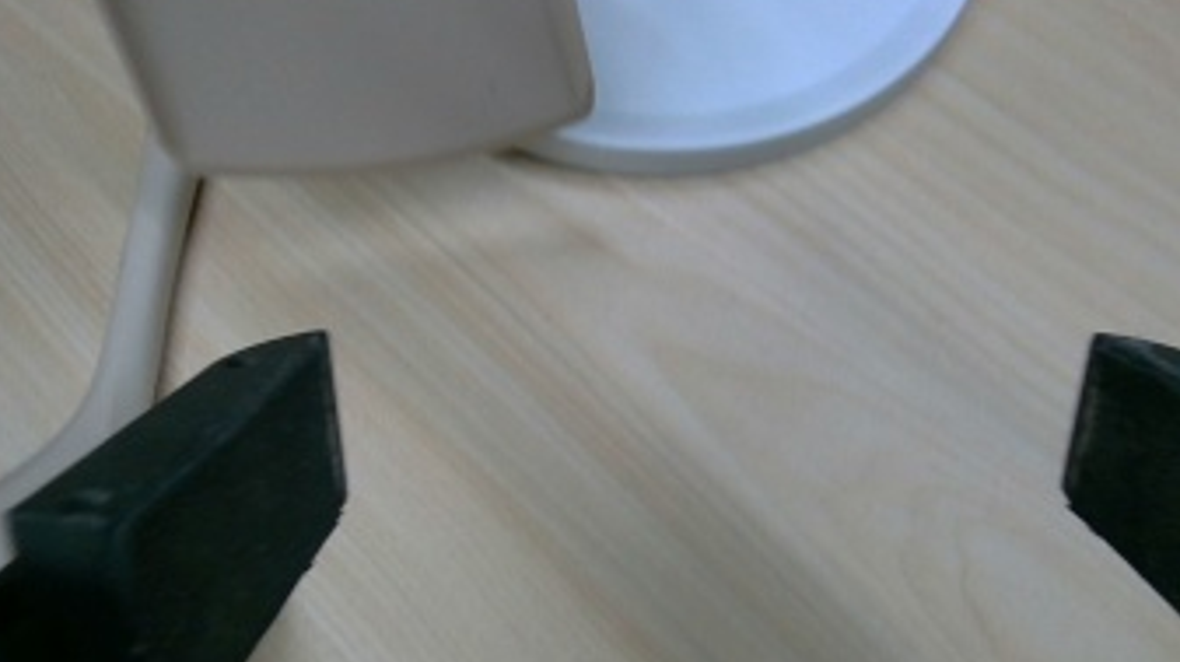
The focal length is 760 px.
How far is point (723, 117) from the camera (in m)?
0.212
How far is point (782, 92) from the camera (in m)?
0.215
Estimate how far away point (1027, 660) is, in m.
0.174
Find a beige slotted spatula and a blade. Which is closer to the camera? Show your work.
Beige slotted spatula: pixel (141, 313), depth ≈ 19.8 cm
Blade: pixel (330, 33), depth ≈ 17.5 cm
Comparison: 17.5 < 19.8
Answer: blade
